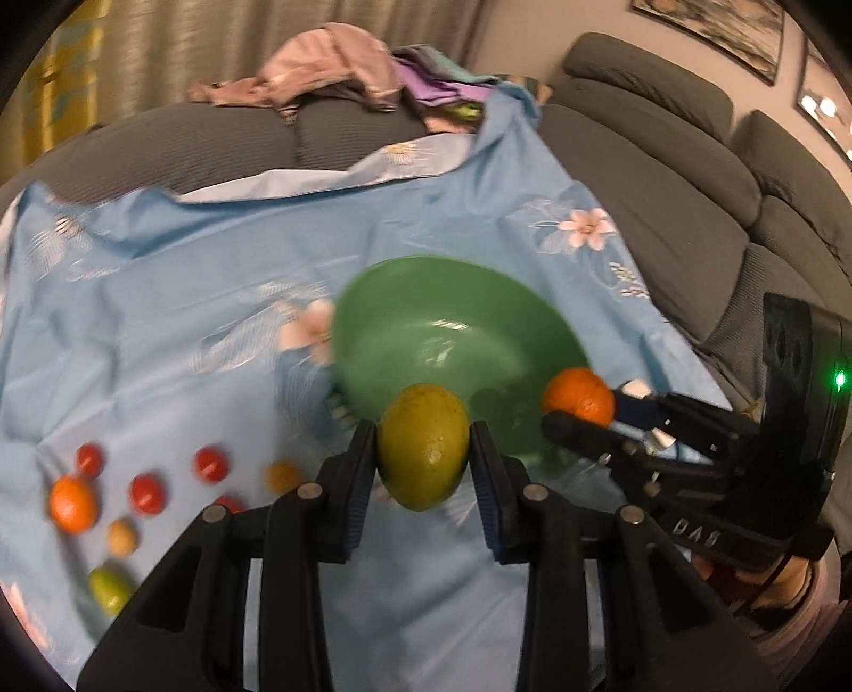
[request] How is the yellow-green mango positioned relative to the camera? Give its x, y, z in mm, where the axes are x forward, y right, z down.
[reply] [100, -1, 31]
